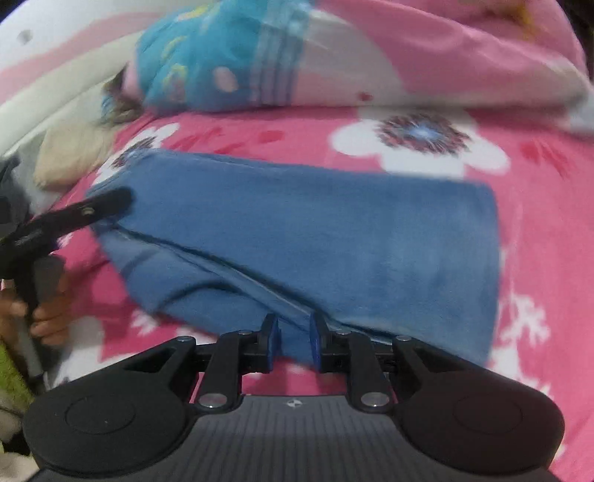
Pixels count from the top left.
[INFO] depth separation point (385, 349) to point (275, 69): 278 mm
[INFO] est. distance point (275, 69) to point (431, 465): 475 mm
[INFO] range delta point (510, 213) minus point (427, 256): 33 mm
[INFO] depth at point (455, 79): 278 mm
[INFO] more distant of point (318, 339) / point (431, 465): point (318, 339)
